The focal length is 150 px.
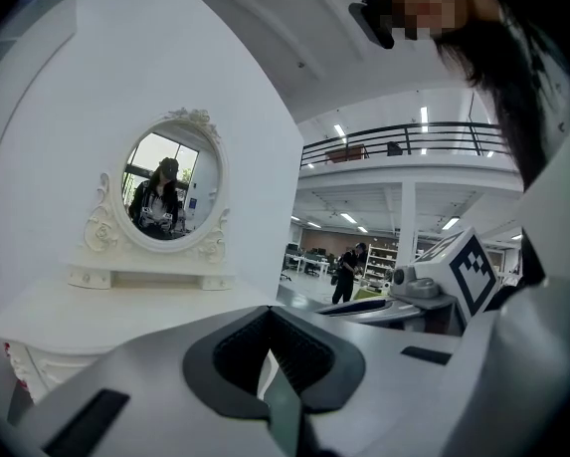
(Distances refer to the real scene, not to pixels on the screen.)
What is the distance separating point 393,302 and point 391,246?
6.699 metres

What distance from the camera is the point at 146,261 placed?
47.6 cm

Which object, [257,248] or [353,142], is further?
[353,142]

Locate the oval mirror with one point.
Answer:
[170, 181]

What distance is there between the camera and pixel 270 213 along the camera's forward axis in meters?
1.041

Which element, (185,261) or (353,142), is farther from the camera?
(353,142)

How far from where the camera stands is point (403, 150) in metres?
2.648

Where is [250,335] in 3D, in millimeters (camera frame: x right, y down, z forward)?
(-18, 57, 69)

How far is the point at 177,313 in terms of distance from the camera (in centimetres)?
37.2

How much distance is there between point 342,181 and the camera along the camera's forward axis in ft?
9.654

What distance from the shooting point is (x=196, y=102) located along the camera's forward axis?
1.746ft

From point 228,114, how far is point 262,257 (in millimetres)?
924

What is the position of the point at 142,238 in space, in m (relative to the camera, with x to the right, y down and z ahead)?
(-0.580, 0.040, 0.461)

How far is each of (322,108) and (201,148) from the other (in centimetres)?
473.9

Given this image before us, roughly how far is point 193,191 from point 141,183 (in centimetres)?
24.3

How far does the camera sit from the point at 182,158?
583 millimetres

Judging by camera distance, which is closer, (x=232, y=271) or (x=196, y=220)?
(x=196, y=220)

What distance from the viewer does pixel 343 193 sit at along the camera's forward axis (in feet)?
11.441
